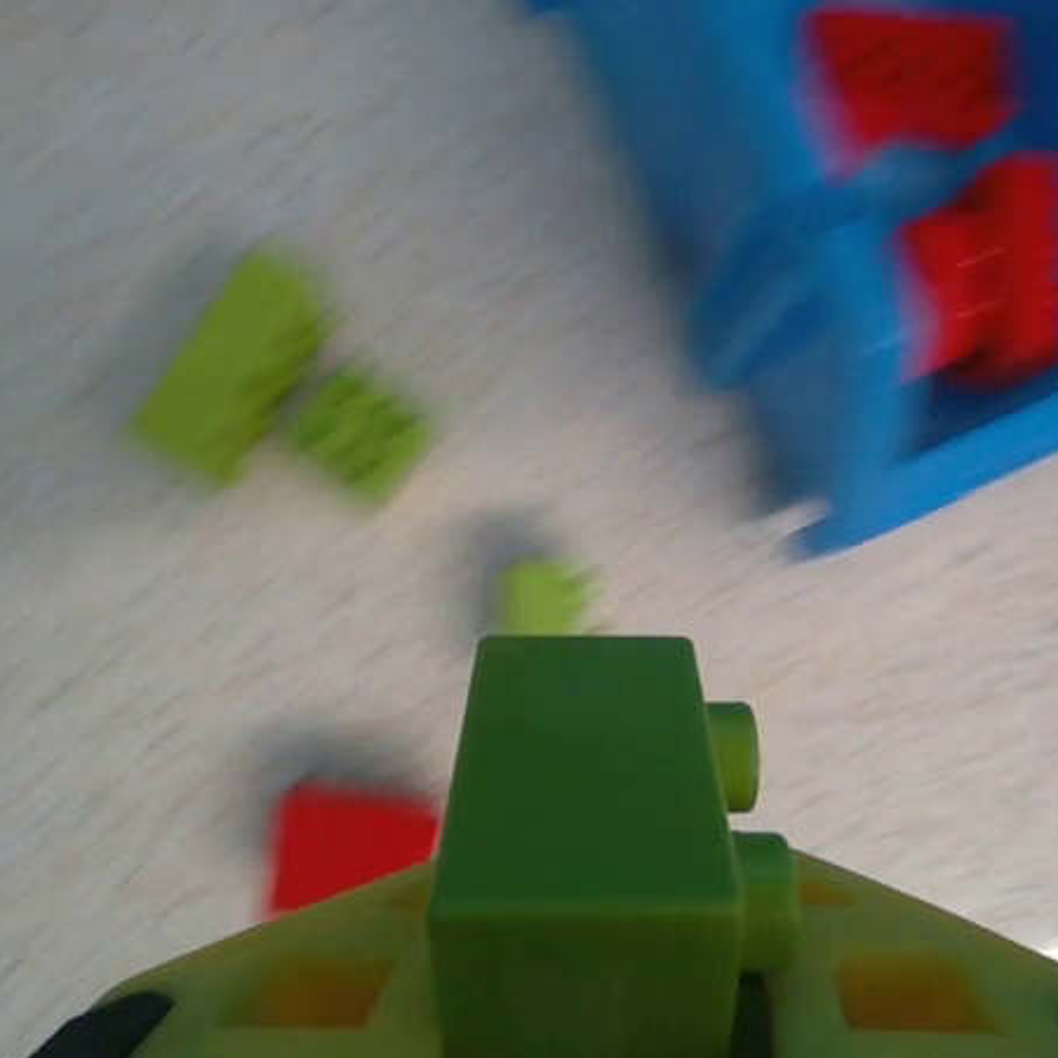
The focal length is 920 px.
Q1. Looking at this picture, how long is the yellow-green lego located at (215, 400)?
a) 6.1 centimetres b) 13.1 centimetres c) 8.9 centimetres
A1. a

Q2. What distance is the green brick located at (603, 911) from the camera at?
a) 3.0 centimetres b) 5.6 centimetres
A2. b

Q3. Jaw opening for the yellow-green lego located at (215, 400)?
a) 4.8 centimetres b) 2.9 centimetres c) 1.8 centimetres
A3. b

